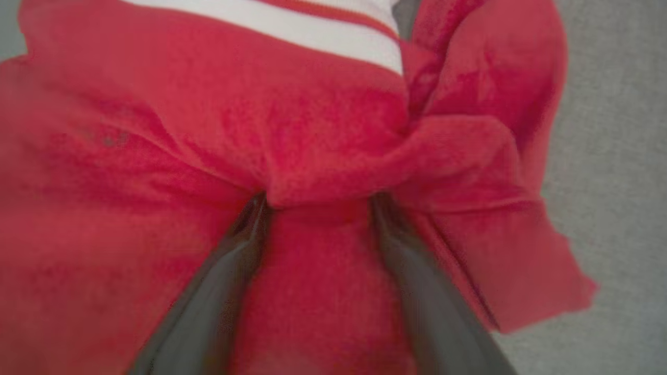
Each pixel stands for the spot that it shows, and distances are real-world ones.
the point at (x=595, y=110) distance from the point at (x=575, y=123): 1.0cm
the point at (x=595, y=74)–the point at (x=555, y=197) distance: 5.0cm
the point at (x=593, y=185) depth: 9.8cm
